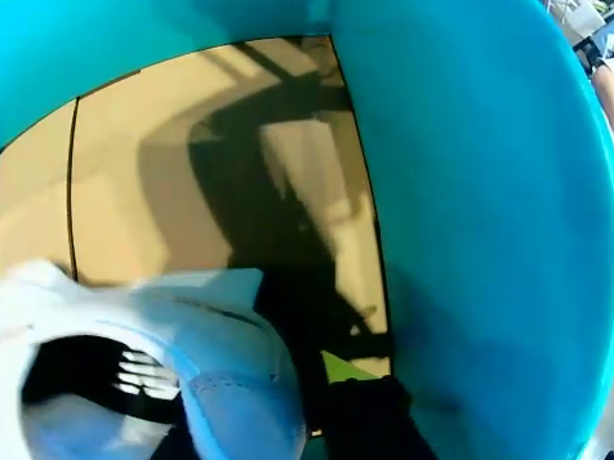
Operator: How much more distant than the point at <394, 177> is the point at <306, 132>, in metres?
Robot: 0.034m
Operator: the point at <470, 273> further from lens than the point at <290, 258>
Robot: no
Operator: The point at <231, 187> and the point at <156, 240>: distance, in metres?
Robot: 0.056m
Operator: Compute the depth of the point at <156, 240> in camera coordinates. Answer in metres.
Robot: 0.148m
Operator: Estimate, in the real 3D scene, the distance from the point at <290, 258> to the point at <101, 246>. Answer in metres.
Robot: 0.129m
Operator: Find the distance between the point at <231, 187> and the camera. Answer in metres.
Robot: 0.156m
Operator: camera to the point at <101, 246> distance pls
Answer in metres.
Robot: 0.145m
